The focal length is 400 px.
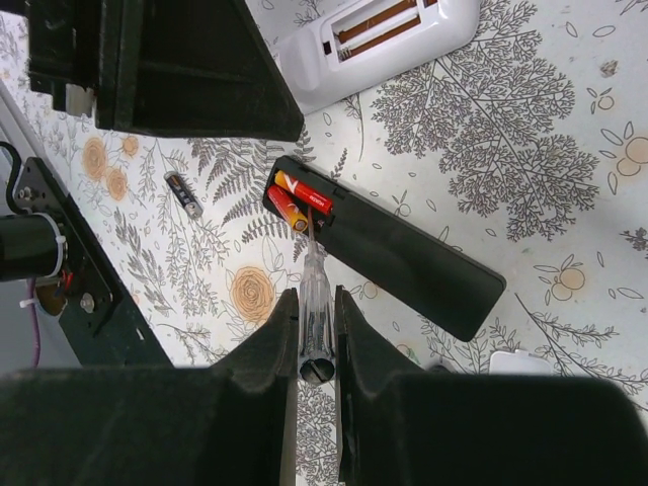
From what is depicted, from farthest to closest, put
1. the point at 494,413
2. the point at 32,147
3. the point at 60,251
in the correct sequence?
1. the point at 32,147
2. the point at 60,251
3. the point at 494,413

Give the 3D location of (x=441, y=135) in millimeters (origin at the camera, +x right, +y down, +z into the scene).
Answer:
(60, -58, 204)

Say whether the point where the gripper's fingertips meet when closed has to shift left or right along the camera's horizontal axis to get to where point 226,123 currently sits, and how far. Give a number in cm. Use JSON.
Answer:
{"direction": "left", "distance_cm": 3.8}

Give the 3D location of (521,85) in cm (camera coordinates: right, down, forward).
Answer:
(9.2, -7.5, 18.3)

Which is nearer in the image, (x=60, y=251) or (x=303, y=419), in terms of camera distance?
(x=303, y=419)

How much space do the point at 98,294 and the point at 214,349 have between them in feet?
0.494

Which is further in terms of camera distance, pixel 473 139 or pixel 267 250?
pixel 267 250

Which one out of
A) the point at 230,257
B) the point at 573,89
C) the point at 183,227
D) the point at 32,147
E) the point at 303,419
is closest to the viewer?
the point at 573,89

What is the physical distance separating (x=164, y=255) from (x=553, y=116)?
0.285 metres

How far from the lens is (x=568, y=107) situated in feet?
0.573

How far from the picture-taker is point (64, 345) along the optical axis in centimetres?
43.0

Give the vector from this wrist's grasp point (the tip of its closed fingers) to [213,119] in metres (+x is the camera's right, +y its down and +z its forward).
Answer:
(-0.043, -0.070, 0.009)

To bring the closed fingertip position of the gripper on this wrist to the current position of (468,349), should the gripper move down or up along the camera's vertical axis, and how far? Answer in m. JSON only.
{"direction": "down", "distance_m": 0.034}

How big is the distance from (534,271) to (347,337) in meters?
0.130

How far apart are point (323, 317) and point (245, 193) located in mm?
160

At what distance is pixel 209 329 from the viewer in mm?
306

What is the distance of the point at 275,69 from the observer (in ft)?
0.525

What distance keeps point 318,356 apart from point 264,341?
28 mm

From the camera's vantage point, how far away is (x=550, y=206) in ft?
0.596

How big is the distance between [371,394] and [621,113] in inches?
7.17

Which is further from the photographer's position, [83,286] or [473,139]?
[83,286]

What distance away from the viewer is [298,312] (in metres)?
0.119

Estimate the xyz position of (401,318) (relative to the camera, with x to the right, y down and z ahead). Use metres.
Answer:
(0.043, 0.040, 0.225)

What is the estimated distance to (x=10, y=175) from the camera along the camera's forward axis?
42.9cm

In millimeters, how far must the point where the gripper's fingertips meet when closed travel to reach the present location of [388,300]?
88

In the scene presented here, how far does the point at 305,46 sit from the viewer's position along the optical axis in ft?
0.710

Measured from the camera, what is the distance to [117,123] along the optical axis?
0.130m
